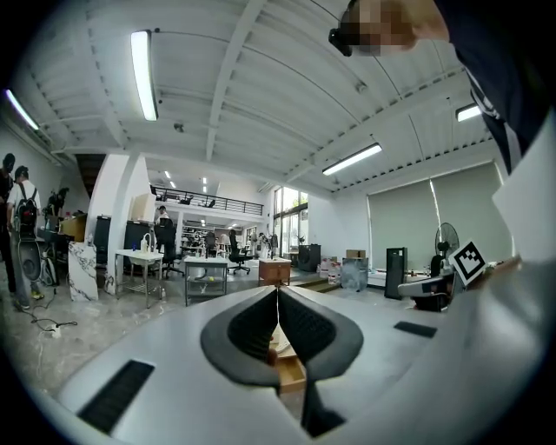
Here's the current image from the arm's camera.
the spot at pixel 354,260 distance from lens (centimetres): 291.7
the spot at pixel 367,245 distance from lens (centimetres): 319.9
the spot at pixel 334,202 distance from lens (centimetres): 421.5
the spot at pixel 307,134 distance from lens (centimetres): 189.6
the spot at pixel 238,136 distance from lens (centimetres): 197.0
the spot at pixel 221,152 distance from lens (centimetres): 235.7
